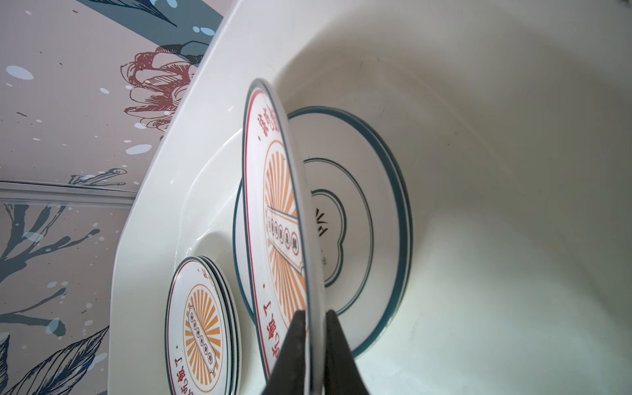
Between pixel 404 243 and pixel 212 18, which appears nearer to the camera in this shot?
pixel 404 243

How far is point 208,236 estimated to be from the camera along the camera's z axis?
0.312 meters

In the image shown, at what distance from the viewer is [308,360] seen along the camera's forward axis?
0.071m

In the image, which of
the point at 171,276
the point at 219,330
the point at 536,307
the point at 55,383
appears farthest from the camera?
the point at 55,383

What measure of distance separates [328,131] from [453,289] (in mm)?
117

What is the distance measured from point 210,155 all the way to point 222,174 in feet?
0.090

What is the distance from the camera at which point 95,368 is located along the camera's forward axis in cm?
54.4

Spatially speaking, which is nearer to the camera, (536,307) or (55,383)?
(536,307)

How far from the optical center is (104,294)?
589 mm

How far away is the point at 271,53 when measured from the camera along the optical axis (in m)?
0.154

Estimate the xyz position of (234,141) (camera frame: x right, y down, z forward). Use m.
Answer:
(-0.080, -0.049, 0.219)

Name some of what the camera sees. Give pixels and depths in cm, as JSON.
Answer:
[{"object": "black quatrefoil emblem", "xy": [332, 227], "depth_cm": 15.7}]

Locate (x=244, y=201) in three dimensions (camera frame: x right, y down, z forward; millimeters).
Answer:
(-64, 7, 203)

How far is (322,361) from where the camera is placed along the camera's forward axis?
2.69 inches

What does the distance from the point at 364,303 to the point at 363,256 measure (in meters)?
0.025

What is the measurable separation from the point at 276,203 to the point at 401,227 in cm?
8.2

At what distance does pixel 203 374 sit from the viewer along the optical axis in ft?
0.865

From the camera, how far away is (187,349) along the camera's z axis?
0.297 m
